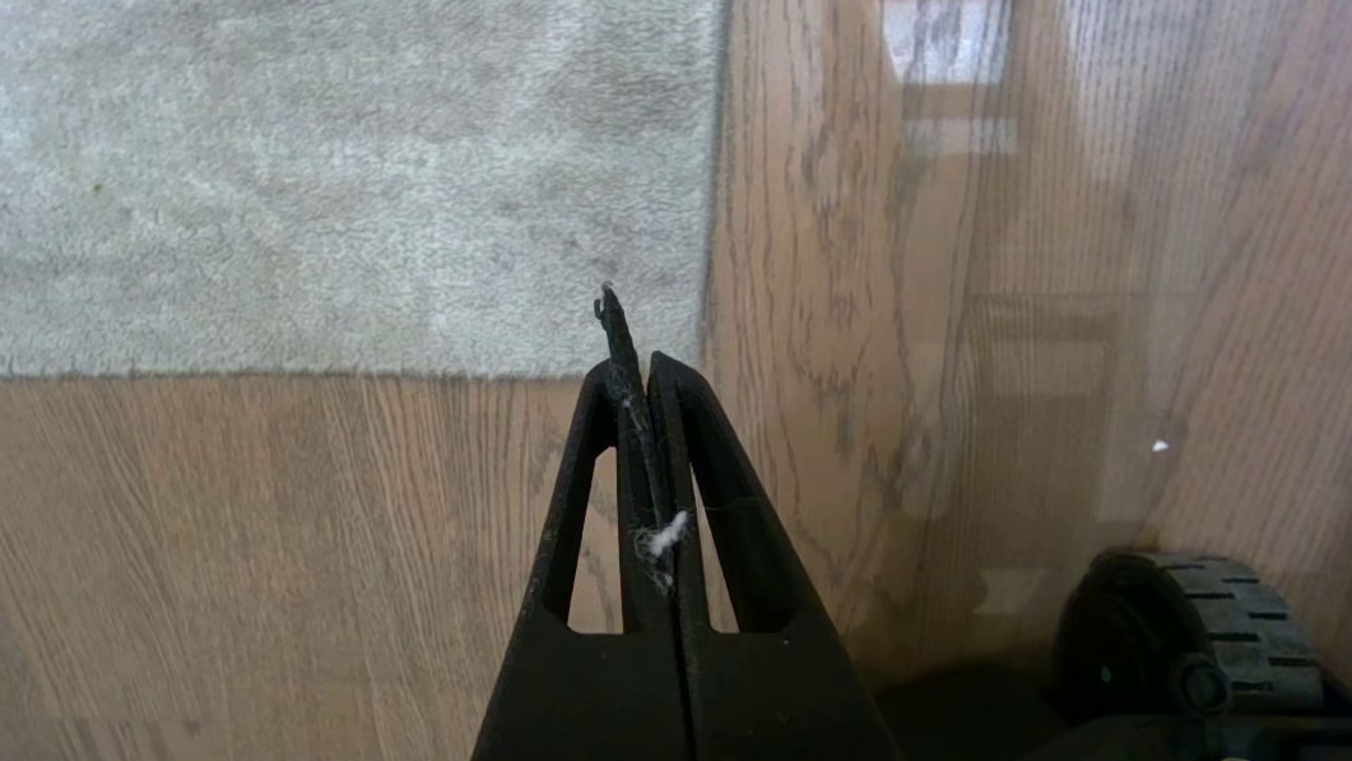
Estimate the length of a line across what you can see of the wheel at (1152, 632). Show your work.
Physical size ~ 13.8 cm
Endpoints: (1055, 637), (1298, 627)
Apparent size = sqrt((1298 - 1055)**2 + (637 - 627)**2) = 243 px
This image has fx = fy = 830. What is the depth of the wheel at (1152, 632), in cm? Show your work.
Distance = focal length * physical size / apparent size = 830 * 13.8 / 243 = 47.1 cm
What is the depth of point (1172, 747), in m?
0.36
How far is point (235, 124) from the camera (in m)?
0.43
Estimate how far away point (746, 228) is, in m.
0.46
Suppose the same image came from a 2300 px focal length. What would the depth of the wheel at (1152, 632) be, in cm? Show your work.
Distance = focal length * physical size / apparent size = 2300 * 13.8 / 243 = 130.6 cm
